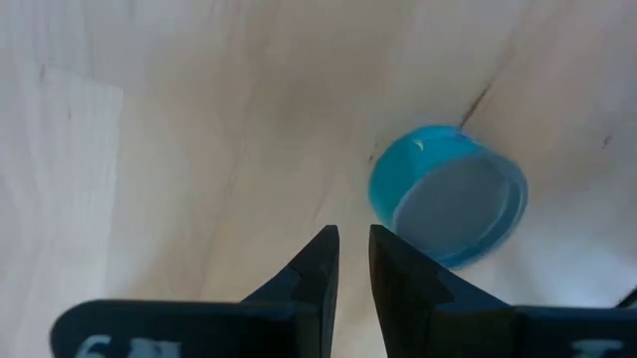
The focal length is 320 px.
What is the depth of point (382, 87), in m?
0.139
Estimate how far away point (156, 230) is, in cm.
15.6
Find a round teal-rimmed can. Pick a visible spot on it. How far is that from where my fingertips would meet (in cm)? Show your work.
Where the fingertips would meet: pixel (351, 238), depth ≈ 11.0 cm
Round teal-rimmed can: pixel (448, 188), depth ≈ 13.6 cm
Ahead = object depth - fingertip depth = 13.6 - 11.0 = 2.6 cm
Right of the fingertips ≈ 4.4 cm
Down from the fingertips ≈ -1.6 cm
Straight-line distance = √(ahead² + right² + down²) = √(2.6² + 4.4² + (-1.6)²) = 5.4 cm
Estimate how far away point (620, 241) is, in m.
0.222
